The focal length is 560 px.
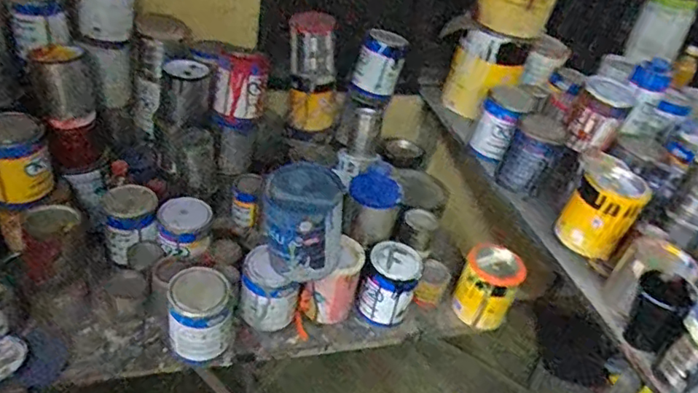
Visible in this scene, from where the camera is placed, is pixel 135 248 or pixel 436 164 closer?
pixel 135 248

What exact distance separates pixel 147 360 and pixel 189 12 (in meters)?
0.796

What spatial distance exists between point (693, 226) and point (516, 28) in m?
0.571

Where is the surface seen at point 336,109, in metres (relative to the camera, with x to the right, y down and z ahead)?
(-0.032, -0.218, 1.391)

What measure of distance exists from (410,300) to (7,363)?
707 millimetres

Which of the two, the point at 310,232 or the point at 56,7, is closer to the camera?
the point at 310,232

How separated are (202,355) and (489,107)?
779mm

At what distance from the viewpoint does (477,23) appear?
4.341 feet

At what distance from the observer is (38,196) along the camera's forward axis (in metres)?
0.954

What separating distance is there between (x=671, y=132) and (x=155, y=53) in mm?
1238

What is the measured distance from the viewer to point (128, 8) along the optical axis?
3.903 ft

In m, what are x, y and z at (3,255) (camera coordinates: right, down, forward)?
(-0.611, 0.104, 0.945)

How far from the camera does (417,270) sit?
3.437 ft

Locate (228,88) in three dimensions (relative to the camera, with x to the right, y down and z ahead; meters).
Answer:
(-0.255, -0.227, 1.160)

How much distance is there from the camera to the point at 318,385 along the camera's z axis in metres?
1.825

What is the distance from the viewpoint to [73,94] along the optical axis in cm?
103.7

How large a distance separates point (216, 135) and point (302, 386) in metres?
1.003

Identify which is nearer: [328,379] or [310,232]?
[310,232]

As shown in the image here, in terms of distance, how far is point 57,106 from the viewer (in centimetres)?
100.6

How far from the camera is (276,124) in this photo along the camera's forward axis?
1437 millimetres

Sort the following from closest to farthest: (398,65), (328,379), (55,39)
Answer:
(55,39)
(398,65)
(328,379)

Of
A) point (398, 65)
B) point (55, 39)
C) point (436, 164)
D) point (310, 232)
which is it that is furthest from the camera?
point (436, 164)

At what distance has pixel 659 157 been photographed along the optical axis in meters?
1.256
